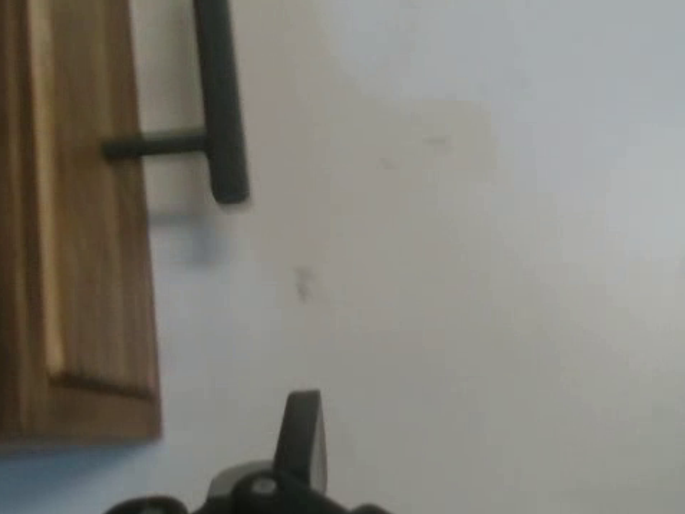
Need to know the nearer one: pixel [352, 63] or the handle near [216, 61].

The handle near [216, 61].

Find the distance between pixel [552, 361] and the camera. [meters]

0.384 m.

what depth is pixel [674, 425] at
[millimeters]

374 mm.

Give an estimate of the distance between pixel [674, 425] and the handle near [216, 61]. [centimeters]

24.7 cm.

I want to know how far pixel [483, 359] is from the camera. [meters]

0.386 m.

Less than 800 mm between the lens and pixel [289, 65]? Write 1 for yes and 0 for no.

1

